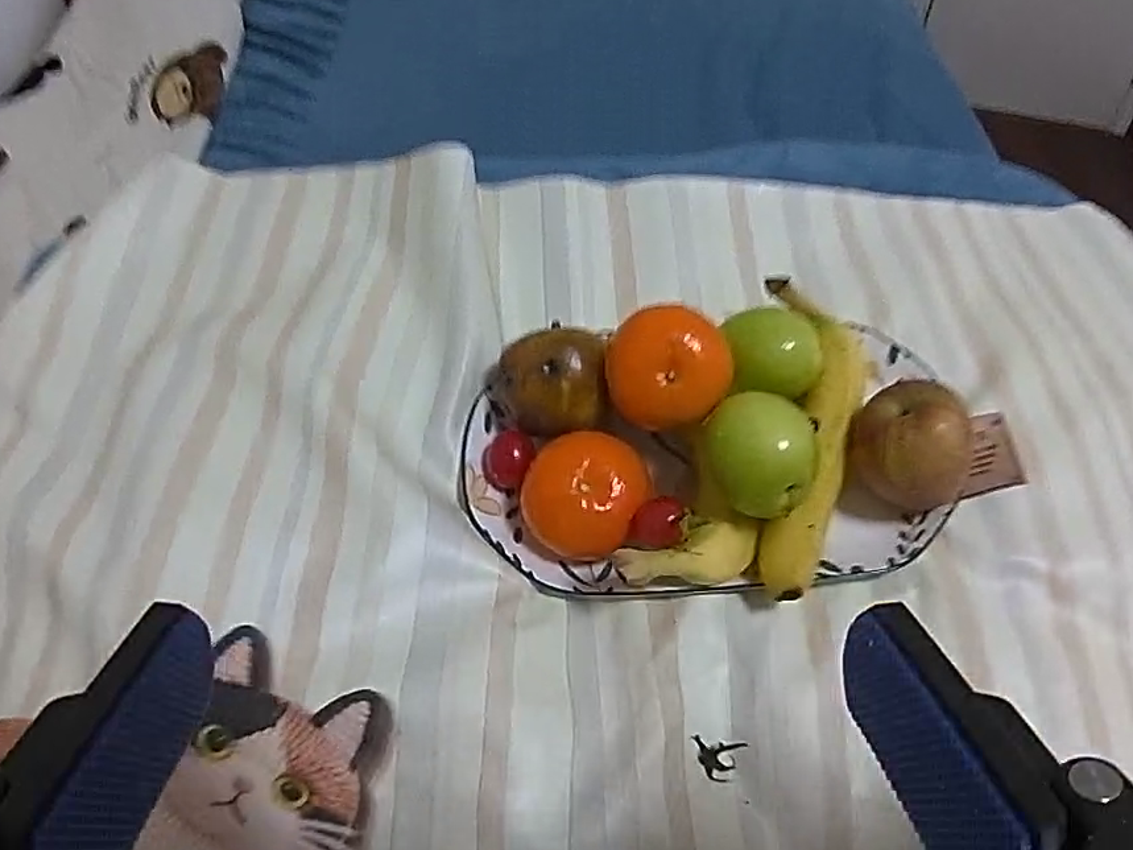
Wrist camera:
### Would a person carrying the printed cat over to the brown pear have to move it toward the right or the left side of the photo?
Right

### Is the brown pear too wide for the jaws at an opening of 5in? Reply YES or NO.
NO

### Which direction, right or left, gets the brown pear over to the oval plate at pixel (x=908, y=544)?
Right

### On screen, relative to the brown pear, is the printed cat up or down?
Down

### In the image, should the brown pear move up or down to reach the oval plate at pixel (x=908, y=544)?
Down

